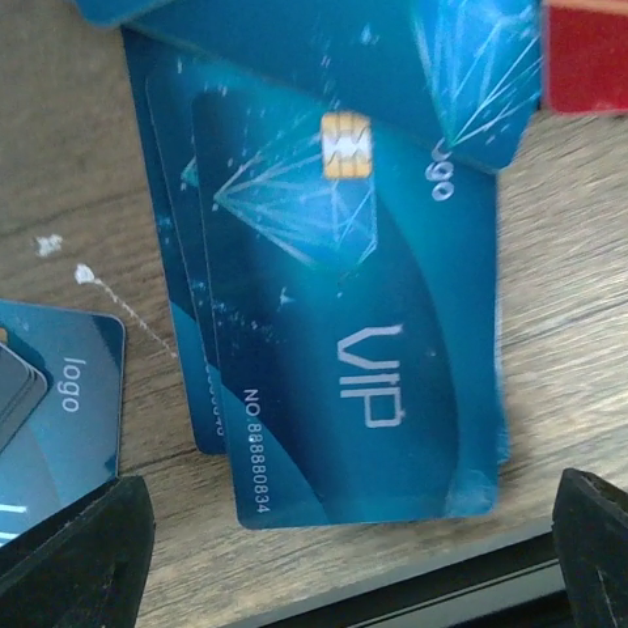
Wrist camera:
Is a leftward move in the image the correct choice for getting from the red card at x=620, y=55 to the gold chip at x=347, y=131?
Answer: yes
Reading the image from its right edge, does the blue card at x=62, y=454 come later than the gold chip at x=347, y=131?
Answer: yes
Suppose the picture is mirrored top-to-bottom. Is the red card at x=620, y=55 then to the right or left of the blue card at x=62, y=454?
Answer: right
